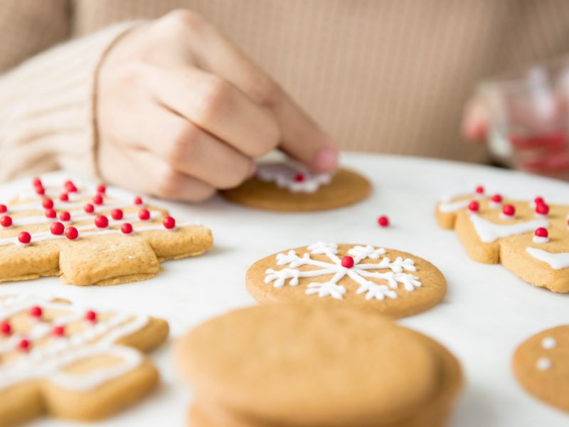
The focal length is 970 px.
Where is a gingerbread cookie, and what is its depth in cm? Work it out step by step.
Location: (348, 277)
Endpoints: (247, 272), (445, 285)
Size in the image = √((445 - 247)² + (285 - 272)²) = 198 px
Real size ≈ 7.4 cm
Depth = focal length × real size / size in the image = 970 × 7.4 / 198 = 36.3 cm
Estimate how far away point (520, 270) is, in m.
0.38
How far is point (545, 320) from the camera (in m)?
0.35
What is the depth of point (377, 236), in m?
0.42
